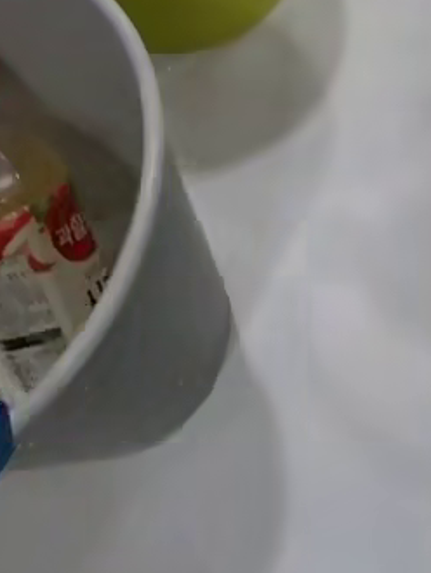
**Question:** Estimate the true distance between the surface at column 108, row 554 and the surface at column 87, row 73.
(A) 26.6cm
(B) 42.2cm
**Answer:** A

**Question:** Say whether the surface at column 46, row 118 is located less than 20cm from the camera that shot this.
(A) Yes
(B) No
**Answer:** B

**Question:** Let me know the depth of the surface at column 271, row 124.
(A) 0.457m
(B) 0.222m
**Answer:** A

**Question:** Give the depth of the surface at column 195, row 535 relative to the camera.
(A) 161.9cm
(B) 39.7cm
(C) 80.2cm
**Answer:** B

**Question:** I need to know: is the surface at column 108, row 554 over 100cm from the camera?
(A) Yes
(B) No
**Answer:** B

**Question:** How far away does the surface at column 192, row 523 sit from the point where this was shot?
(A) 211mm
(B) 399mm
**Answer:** B

